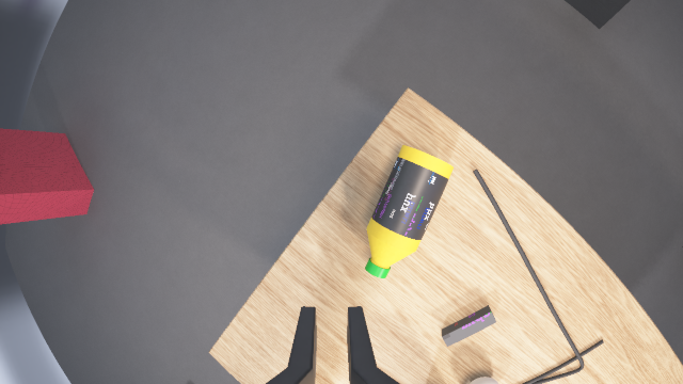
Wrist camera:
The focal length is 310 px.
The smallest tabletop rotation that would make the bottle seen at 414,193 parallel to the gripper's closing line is 67 deg.
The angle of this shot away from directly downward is 15 deg.
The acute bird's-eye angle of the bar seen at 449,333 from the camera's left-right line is 32 deg.
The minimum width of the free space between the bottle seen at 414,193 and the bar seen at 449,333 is 118 millimeters.
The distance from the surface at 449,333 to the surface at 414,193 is 202 millimeters.
